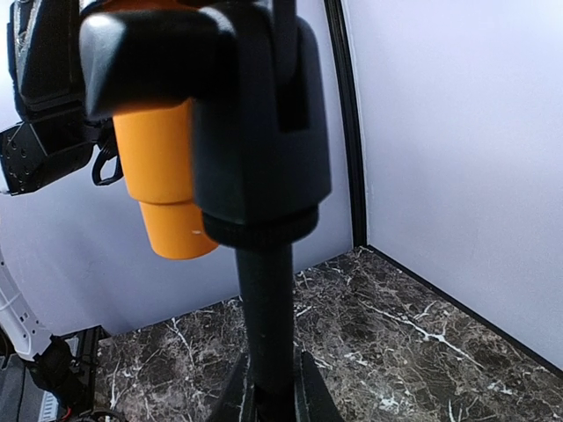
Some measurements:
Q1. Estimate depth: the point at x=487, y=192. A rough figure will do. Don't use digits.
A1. Forty-one centimetres.

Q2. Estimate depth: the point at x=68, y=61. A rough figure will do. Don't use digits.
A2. Eight centimetres.

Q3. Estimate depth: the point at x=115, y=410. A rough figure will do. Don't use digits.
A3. Forty centimetres.

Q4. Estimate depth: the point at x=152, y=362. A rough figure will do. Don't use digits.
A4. Fifty centimetres.

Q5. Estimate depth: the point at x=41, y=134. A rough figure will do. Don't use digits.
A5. Seventeen centimetres.

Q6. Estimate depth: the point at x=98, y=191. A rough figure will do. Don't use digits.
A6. Fifty-four centimetres.

